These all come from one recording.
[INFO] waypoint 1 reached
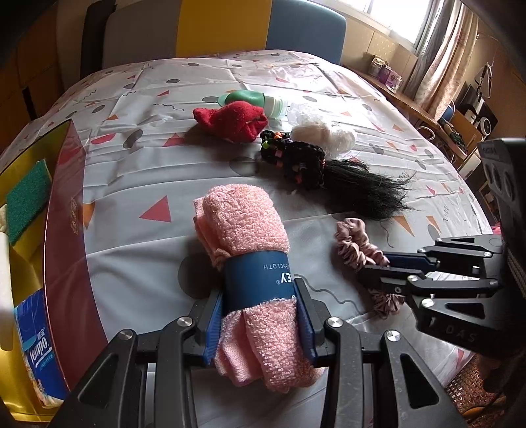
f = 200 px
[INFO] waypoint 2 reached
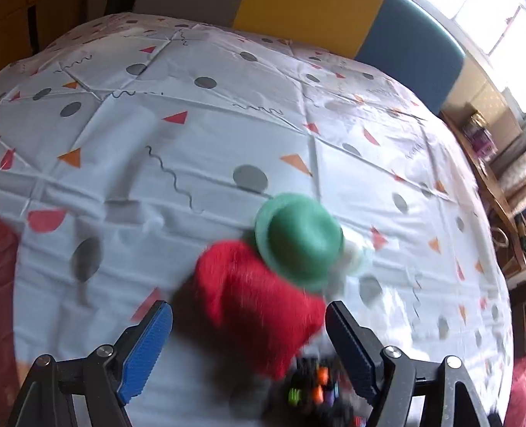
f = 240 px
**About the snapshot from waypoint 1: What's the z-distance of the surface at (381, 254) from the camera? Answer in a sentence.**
The photo places the surface at (381, 254) at a depth of 141 mm.

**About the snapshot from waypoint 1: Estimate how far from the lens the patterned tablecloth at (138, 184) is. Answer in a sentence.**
The depth of the patterned tablecloth at (138, 184) is 154 mm.

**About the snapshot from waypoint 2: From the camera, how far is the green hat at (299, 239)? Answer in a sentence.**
The distance between the lens and the green hat at (299, 239) is 149 mm.

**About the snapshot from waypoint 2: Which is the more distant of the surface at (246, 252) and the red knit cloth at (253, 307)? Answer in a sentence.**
Of the surface at (246, 252) and the red knit cloth at (253, 307), the camera is farther from the surface at (246, 252).

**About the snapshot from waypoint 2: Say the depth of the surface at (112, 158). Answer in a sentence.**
The surface at (112, 158) lies at roughly 169 mm from the camera.

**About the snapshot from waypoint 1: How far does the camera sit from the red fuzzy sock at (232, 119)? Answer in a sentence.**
In camera coordinates, the red fuzzy sock at (232, 119) has a depth of 177 mm.

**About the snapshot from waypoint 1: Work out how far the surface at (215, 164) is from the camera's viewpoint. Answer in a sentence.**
From where the picture was taken, the surface at (215, 164) is about 182 mm away.

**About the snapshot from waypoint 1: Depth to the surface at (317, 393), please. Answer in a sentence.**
The distance from the camera to the surface at (317, 393) is 93 mm.

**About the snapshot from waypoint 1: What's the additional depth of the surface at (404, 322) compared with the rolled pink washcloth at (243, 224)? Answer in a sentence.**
Behind the rolled pink washcloth at (243, 224), at a greater camera distance, sits the surface at (404, 322), by 21 mm.

